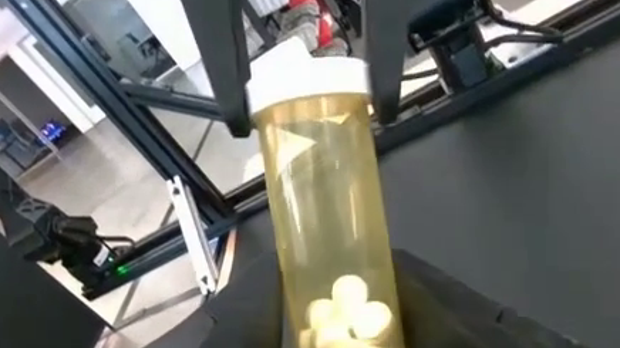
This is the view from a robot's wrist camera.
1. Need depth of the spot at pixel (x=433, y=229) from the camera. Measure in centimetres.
40.7 centimetres
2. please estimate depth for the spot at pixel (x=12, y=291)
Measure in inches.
79.3 inches
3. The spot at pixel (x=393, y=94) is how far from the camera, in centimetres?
9.6 centimetres
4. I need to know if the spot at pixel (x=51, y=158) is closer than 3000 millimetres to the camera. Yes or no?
no
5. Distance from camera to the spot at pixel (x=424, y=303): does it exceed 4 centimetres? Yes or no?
yes
